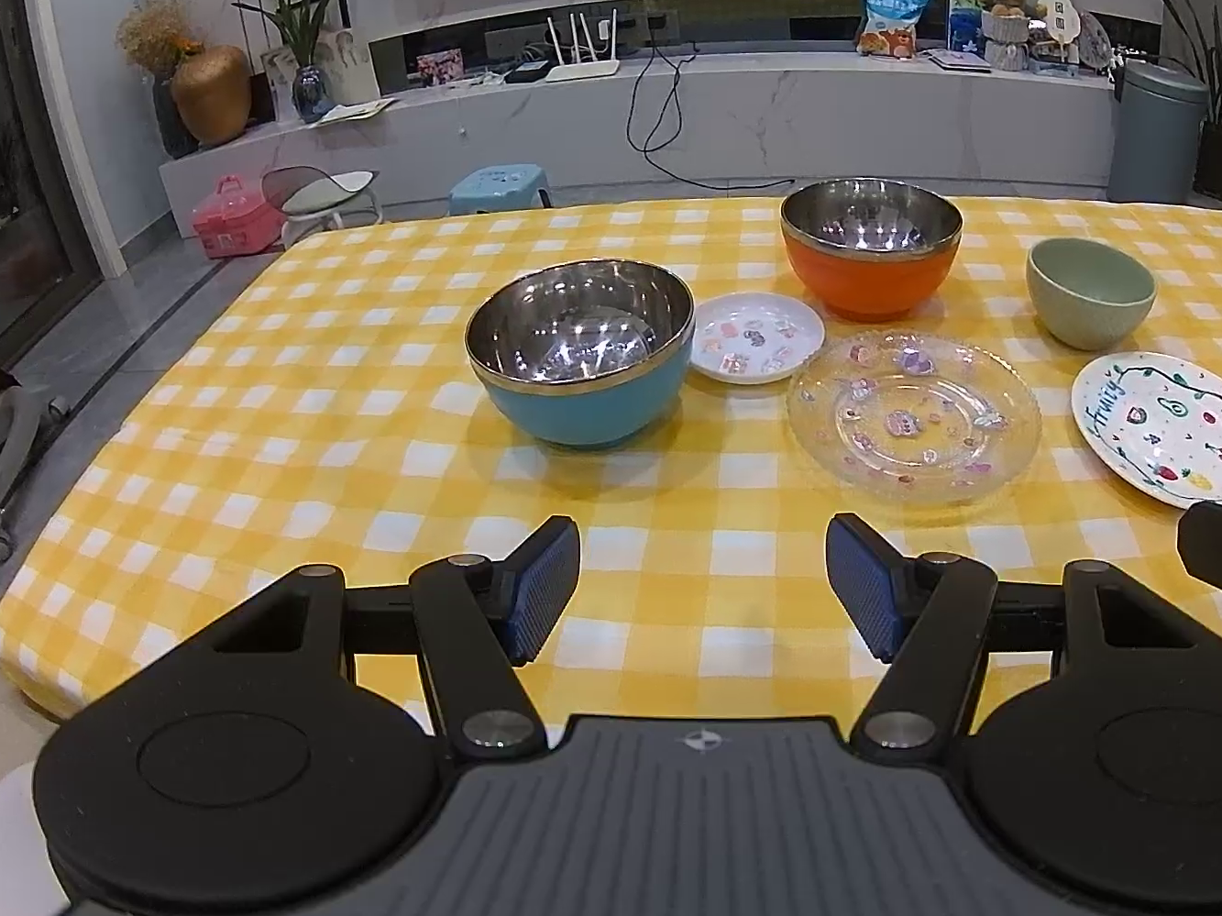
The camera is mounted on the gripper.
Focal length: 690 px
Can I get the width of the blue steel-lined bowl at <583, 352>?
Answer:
12.2 cm
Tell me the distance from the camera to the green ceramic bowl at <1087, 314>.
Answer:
39.4 cm
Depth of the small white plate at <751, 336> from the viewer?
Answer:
46.0 cm
